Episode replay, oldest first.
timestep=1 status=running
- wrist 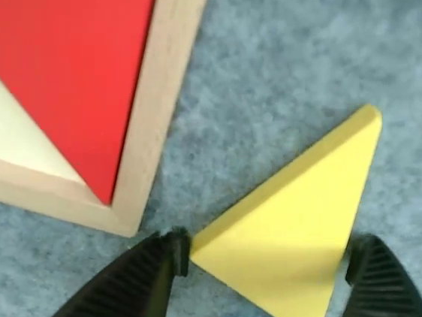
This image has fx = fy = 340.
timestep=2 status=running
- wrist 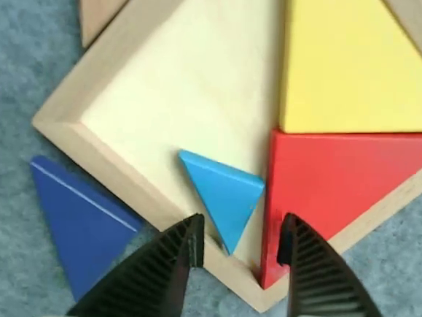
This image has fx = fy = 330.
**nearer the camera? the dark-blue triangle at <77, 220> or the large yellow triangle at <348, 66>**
large yellow triangle

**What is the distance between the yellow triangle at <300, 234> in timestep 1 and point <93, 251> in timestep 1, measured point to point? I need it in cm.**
7

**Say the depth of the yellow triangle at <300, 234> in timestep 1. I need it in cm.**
10

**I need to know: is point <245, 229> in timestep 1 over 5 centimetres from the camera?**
Yep.

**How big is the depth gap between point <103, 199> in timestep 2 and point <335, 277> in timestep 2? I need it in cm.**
4

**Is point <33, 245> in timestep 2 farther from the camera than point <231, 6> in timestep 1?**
Yep.

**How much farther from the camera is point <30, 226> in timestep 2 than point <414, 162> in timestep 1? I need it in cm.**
4

